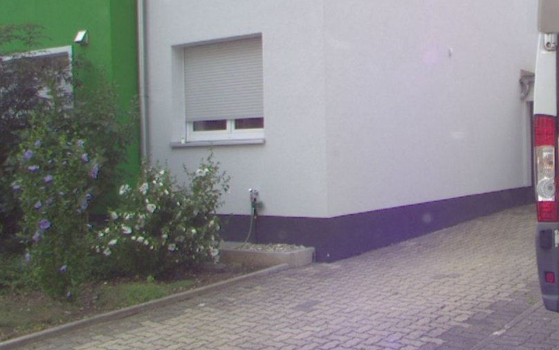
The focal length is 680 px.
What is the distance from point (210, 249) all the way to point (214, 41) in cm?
288

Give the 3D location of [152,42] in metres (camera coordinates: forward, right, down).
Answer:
(9.97, -1.73, -1.78)

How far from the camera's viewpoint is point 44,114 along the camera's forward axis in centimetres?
815

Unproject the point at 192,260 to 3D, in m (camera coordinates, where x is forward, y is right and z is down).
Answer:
(8.01, -0.94, 0.93)

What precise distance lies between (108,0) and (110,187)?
2820 millimetres

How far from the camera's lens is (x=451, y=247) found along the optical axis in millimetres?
8748

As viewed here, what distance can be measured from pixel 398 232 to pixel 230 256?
235 cm

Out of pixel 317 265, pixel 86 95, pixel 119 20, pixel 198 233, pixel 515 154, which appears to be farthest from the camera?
pixel 515 154

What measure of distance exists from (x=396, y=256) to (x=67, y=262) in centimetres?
371

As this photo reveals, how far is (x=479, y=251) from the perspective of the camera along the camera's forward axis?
833cm

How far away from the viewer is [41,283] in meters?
7.23

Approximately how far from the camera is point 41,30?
1071 centimetres

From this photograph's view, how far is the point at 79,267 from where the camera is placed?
6.88m

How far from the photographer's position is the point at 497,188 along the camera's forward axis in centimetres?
1189

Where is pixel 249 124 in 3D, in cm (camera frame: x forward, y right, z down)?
(1097, -44, -76)

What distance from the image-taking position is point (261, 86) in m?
8.98

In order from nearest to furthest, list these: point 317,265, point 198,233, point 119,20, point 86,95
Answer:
point 198,233, point 317,265, point 86,95, point 119,20

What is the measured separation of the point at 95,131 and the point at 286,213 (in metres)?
2.37

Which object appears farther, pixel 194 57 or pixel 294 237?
pixel 194 57

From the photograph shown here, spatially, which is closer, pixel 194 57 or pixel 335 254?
pixel 335 254

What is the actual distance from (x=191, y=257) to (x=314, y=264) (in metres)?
1.38

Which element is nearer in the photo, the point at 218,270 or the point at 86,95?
the point at 218,270

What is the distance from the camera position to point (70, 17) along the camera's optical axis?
1031 cm
